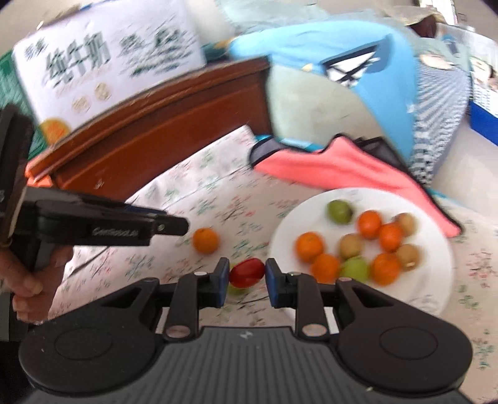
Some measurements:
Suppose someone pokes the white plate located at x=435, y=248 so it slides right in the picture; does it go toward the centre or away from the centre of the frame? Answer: Away from the centre.
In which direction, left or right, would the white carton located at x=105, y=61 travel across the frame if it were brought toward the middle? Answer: Right.
